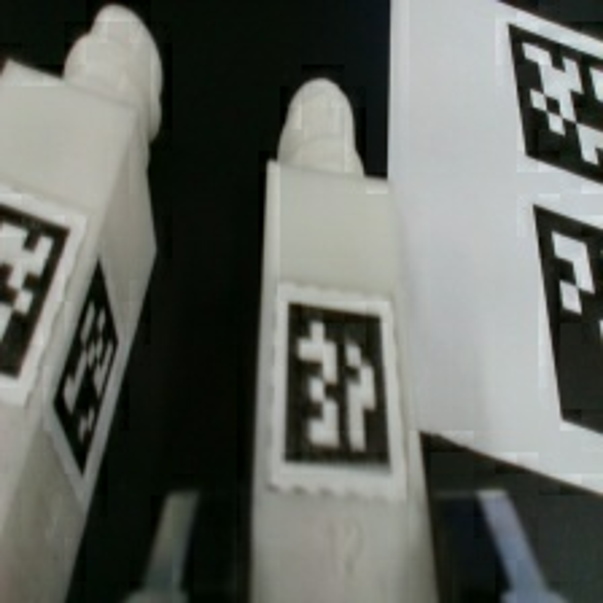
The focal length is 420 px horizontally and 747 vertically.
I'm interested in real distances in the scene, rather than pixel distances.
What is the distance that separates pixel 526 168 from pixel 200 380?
125 mm

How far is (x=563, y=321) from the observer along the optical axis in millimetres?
135

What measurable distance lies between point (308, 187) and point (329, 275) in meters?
0.013

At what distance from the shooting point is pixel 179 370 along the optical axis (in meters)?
0.111

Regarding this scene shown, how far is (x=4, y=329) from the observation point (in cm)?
7.5

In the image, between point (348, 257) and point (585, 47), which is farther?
point (585, 47)

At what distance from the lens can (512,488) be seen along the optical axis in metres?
0.113

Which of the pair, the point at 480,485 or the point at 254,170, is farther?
the point at 254,170

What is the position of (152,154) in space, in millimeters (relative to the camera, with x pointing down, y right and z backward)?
(-25, -48, -134)

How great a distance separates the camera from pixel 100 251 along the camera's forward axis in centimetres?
8.8

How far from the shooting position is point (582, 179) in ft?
0.524

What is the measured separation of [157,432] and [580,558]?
0.355 feet

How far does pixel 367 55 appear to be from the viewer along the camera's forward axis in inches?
6.59

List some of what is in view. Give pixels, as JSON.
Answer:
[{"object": "loose leg", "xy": [329, 351]}]

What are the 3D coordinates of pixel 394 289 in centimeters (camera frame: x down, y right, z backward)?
(-0.1, 1.7, -7.9)

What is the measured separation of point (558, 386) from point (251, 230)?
9.5cm

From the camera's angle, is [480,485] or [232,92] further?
[232,92]

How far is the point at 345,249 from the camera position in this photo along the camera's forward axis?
81mm
